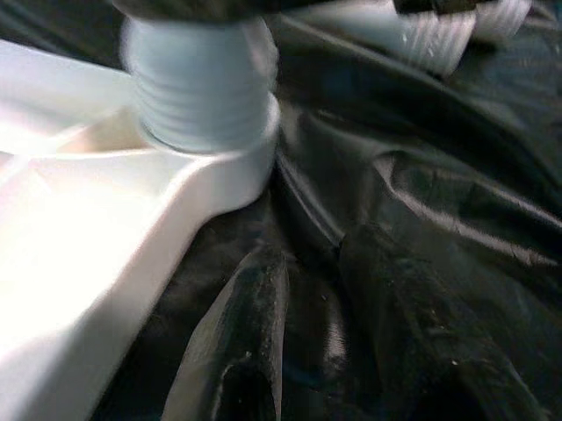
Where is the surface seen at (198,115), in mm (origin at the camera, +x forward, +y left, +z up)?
(100, 24, 27)

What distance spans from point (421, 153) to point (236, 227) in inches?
3.53

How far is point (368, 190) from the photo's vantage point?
0.141m

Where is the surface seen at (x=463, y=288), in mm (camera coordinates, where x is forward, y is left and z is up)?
(125, -63, -28)

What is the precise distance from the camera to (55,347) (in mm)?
76

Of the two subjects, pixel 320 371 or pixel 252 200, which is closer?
pixel 320 371

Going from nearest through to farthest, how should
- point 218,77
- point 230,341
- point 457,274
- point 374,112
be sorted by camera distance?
1. point 230,341
2. point 218,77
3. point 457,274
4. point 374,112

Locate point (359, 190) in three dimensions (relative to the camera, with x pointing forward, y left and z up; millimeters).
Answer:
(140, -30, 8)

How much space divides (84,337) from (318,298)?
0.065 metres

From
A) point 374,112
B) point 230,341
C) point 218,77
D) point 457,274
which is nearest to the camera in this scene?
point 230,341

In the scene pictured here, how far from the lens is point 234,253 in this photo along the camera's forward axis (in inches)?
4.79

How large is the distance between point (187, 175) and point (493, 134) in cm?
13.9

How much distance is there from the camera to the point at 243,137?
0.110 metres

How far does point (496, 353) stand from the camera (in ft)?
0.189

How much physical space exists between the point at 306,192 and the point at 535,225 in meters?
0.092

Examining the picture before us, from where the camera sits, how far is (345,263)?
0.096m

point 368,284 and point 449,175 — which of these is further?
point 449,175

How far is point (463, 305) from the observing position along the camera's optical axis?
6.5cm

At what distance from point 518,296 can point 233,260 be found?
101 mm

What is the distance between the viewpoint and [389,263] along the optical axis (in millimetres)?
76

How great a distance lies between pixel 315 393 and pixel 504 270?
0.281 feet

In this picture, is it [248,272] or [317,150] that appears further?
[317,150]

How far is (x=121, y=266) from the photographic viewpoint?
9.1 centimetres
